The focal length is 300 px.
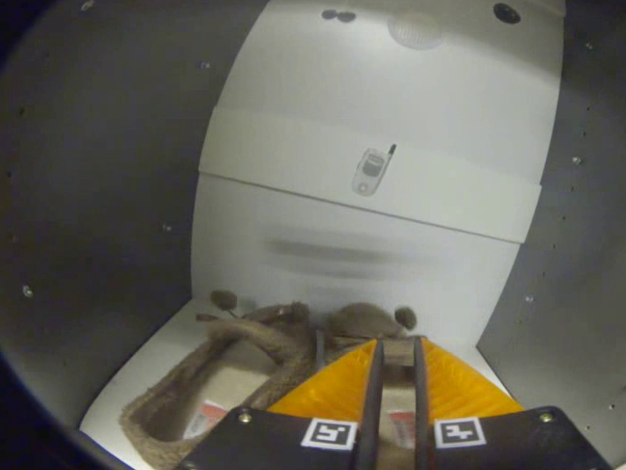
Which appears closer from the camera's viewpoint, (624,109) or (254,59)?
(624,109)

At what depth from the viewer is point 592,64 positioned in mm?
139

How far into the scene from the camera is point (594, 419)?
0.284ft

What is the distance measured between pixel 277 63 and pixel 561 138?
0.973ft

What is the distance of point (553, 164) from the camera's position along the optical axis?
0.692 ft

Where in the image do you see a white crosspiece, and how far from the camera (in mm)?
[471,198], 251 mm

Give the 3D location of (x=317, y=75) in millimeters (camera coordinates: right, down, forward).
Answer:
(-7, -171, 247)

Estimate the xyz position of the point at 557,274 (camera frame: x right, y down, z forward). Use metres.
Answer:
(0.196, 0.041, 0.182)

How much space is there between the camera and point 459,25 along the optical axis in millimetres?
211

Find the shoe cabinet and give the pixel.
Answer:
(89, 186)

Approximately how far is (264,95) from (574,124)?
30.1cm

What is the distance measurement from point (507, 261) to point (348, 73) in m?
0.273

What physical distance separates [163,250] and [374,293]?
0.211 metres

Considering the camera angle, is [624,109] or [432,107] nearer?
[624,109]

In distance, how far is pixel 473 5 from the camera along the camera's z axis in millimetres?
200

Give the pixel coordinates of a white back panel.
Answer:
(398, 105)

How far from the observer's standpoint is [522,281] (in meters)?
0.231

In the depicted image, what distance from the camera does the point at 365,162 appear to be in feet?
0.850

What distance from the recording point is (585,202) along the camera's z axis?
0.526 feet
